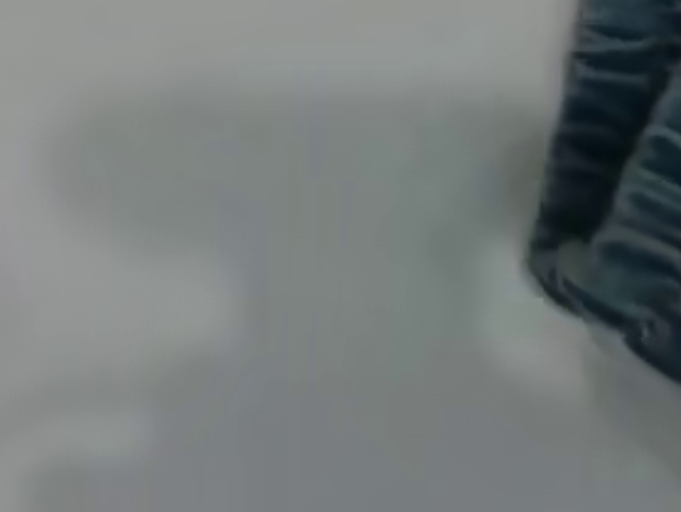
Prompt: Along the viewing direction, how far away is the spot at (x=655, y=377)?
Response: approx. 296 mm

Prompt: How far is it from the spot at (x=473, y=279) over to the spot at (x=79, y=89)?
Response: approx. 85 mm

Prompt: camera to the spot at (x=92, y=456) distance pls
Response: approx. 290 mm

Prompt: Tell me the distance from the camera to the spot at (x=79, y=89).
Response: approx. 298 mm

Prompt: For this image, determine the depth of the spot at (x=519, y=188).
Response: approx. 300 mm

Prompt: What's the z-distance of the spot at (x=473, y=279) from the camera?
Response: approx. 297 mm

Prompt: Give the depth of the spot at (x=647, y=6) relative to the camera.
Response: approx. 279 mm

